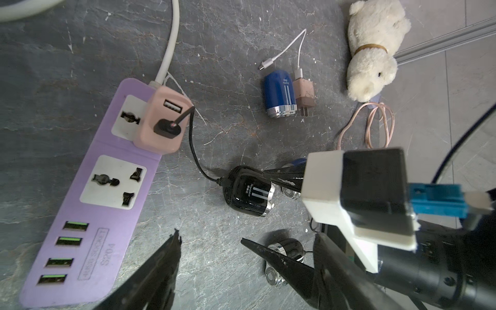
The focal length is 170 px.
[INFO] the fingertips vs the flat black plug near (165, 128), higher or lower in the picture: Lower
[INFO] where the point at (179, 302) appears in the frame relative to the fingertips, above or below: Below
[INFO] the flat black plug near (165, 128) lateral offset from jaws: Left by 0.053 meters
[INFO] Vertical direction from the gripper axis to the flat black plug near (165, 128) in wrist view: Up
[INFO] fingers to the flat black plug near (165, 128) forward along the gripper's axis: 0.045 meters
